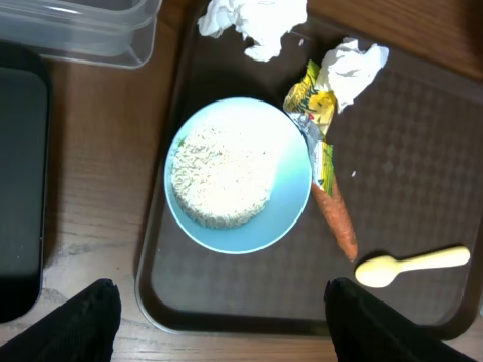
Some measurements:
To push the carrot off the farther of the photo's left and right edges, which side of it do I poke, left or right?
right
Which answer, right or left, is the mistaken side of the gripper where the carrot sits in the camera view?
left
